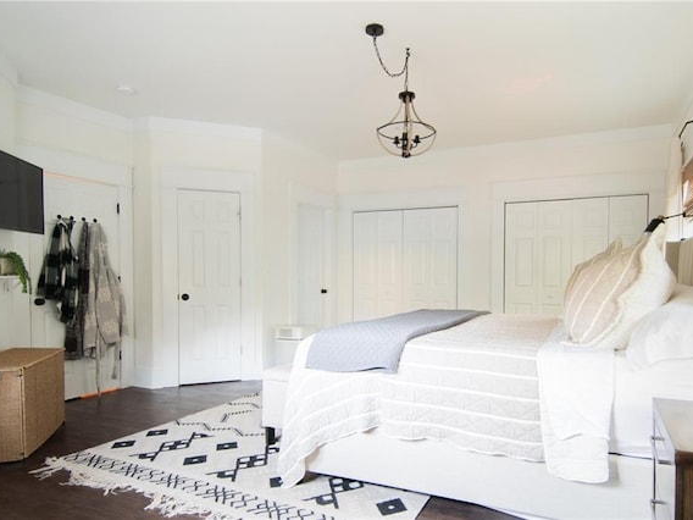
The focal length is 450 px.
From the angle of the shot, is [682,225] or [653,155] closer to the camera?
[682,225]

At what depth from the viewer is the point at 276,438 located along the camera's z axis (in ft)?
9.57

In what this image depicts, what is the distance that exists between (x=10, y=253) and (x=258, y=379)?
7.99 feet

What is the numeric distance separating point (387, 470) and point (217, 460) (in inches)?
41.4

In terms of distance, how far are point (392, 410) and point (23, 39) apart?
3.18 meters

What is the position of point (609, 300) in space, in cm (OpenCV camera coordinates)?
(112, 17, 191)

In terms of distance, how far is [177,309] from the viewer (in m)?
4.43

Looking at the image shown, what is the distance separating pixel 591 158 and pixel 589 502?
3.92 metres

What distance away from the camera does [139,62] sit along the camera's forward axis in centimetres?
321

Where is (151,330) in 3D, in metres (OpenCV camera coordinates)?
(-1.84, 0.67, 4.36)

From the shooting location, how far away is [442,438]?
80.1 inches

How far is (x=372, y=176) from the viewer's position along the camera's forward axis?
5903mm

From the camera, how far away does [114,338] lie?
13.4 feet

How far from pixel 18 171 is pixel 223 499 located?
103 inches

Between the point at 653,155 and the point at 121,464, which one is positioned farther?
the point at 653,155

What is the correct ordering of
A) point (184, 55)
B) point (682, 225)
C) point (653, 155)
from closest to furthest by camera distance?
point (184, 55)
point (682, 225)
point (653, 155)

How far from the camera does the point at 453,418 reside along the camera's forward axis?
2.01 metres

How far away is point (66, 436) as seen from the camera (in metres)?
3.06

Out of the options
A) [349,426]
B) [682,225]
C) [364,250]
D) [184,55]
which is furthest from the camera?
[364,250]

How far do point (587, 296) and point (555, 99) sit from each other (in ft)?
7.94

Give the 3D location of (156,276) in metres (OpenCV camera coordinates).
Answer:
(-1.80, 0.16, 4.35)

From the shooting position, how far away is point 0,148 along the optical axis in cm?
317

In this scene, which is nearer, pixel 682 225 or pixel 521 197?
pixel 682 225
